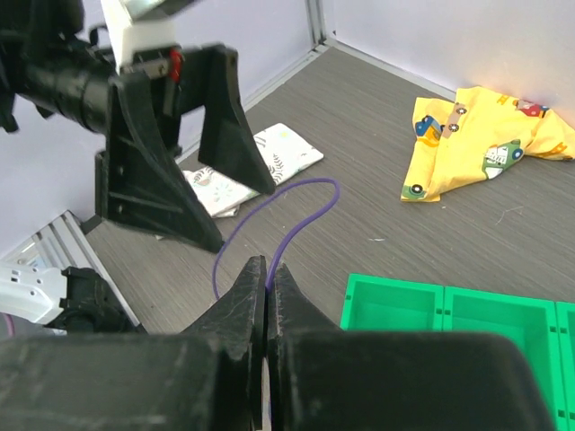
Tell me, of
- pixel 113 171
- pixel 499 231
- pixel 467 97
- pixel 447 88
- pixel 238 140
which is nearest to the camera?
pixel 113 171

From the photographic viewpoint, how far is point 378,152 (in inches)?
28.91

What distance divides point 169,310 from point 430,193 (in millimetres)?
471

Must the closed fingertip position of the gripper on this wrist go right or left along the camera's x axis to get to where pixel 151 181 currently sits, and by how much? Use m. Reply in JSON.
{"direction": "left", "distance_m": 0.079}

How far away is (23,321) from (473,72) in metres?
0.945

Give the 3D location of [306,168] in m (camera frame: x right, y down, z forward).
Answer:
(0.036, -0.090, 0.746)

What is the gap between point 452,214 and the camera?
635 millimetres

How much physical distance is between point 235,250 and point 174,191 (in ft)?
1.454

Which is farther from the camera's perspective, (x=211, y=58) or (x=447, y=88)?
(x=447, y=88)

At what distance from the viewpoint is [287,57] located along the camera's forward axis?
978 millimetres

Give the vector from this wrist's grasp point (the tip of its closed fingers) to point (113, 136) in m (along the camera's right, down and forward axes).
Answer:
(-0.094, -0.066, 0.075)

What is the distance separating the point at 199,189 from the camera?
727 millimetres

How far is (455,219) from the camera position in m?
0.629

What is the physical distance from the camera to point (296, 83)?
889mm

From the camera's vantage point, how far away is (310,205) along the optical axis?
0.698 m

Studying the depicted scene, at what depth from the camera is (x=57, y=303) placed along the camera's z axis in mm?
496

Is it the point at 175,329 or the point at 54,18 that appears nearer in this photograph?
the point at 54,18

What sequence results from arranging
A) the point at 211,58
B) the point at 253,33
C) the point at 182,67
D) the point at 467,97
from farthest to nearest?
the point at 253,33 > the point at 467,97 > the point at 211,58 > the point at 182,67

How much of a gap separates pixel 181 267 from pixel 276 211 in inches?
7.68

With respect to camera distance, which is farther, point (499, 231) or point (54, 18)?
point (499, 231)

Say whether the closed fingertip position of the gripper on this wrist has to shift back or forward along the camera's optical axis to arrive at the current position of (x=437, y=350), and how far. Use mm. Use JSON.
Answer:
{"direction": "back", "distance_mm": 115}

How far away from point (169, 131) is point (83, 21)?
0.300ft

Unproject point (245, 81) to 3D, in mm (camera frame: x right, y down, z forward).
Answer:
(-101, -324, 937)

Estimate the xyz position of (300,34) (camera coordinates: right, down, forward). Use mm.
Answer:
(32, -448, 965)

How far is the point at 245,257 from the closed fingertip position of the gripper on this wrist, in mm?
525

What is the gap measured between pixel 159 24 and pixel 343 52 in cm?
75.4

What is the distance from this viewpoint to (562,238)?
1.896ft
